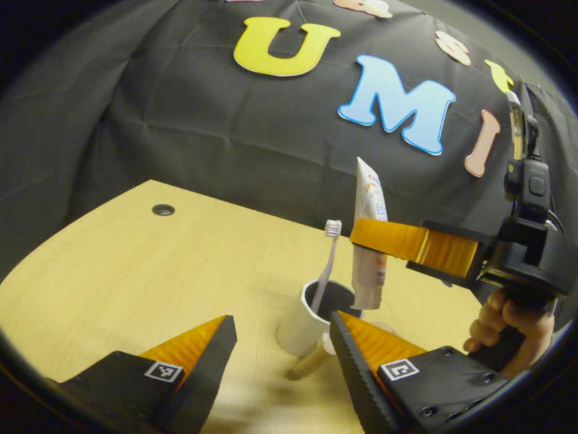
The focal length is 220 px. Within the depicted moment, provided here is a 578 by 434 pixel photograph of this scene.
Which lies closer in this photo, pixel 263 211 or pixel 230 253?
pixel 230 253

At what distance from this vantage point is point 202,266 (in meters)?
0.353

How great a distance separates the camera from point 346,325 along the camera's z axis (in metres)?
0.116

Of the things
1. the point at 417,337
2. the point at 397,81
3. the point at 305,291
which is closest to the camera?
the point at 305,291

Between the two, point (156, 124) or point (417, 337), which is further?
point (156, 124)

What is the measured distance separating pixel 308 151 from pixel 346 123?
0.161 m

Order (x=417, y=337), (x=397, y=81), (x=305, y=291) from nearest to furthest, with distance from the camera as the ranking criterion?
(x=305, y=291) < (x=417, y=337) < (x=397, y=81)

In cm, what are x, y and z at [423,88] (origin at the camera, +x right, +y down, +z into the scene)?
(48.6, -52.4, 52.0)

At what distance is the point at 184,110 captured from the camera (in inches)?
23.00

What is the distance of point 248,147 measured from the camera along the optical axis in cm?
64.0

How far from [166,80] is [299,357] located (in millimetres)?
951

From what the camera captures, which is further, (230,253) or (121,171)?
(121,171)

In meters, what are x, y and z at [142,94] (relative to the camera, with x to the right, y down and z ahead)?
(-0.537, -0.533, 0.534)

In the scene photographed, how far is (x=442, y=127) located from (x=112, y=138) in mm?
1261

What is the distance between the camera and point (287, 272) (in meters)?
0.416

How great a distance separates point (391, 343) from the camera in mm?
87

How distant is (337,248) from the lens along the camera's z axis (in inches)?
22.94

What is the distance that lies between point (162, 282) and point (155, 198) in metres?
0.358

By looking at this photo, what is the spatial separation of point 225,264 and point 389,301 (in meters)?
0.360

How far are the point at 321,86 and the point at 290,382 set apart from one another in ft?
2.652

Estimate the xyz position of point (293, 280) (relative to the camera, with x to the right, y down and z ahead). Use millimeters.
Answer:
(9, 140, 398)

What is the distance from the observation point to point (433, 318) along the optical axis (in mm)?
372

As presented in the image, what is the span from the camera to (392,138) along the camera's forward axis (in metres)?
0.610
